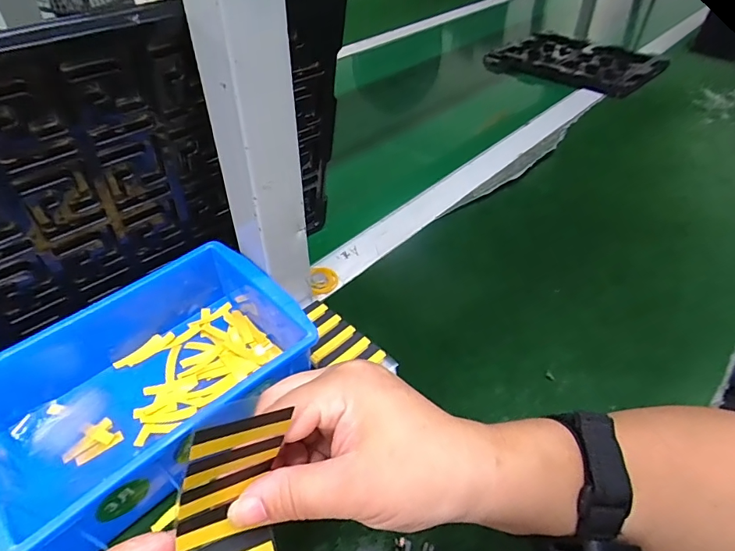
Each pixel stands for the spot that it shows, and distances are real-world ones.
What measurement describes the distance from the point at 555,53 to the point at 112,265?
2.813 ft

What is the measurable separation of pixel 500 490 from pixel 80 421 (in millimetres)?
286

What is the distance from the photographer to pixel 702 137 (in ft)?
2.077

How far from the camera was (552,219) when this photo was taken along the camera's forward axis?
47.9 cm

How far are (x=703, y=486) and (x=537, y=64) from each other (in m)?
0.793

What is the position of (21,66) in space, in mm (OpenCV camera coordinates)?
(-174, -105, 227)

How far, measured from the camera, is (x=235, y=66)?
239mm

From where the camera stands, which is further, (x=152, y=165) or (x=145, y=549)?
(x=152, y=165)

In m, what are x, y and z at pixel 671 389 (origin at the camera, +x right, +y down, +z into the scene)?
(0.237, 0.089, 0.353)

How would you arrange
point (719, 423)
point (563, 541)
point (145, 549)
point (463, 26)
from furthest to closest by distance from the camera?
point (463, 26) → point (719, 423) → point (563, 541) → point (145, 549)

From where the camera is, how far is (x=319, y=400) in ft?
0.625

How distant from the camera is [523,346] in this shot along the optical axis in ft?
1.226

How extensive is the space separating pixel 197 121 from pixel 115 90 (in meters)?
0.056

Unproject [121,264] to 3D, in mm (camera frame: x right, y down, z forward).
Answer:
(-184, -8, 339)

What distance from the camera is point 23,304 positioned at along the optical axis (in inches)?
12.05

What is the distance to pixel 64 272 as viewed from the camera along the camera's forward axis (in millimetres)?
311

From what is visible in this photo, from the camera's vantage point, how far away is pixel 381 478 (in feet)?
0.579

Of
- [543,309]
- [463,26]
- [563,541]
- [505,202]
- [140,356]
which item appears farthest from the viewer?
[463,26]

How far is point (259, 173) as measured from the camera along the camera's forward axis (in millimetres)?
288

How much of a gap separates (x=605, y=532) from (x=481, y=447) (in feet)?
0.237

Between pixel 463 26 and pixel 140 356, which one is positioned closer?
pixel 140 356

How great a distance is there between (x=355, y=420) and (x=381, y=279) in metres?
0.250

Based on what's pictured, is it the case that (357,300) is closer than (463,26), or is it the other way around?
(357,300)
